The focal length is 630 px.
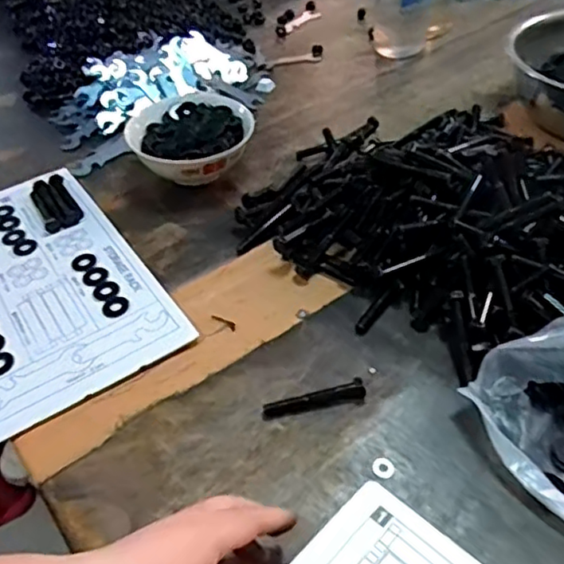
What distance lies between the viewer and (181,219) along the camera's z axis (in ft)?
2.207

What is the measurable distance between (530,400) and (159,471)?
0.913 ft

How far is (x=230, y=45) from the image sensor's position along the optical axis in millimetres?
957

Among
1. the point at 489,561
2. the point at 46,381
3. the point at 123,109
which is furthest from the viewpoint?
the point at 123,109

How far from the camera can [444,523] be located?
42.8cm

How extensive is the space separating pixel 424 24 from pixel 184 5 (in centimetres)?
40.2

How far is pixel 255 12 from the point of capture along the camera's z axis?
3.548 feet

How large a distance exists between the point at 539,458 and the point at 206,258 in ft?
1.141

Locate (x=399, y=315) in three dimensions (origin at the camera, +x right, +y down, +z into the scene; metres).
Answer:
(0.104, 0.029, 0.560)

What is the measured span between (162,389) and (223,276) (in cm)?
14.1

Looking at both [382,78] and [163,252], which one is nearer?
[163,252]

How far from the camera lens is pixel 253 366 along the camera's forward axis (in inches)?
20.78

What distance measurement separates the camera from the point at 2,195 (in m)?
0.717

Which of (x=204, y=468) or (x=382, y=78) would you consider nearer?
(x=204, y=468)

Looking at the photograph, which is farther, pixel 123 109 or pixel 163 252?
pixel 123 109

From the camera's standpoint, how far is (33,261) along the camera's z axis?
634mm

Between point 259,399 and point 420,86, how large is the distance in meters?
0.549

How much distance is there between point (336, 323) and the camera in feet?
1.818

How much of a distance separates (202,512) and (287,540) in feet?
0.293

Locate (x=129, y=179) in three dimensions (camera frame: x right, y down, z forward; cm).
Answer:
(-17.8, -11.9, 72.9)

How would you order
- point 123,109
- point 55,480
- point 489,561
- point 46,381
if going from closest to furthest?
point 489,561 < point 55,480 < point 46,381 < point 123,109

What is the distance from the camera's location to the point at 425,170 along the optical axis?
57.7 centimetres

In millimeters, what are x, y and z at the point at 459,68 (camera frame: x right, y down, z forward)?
(250, -301, 892)
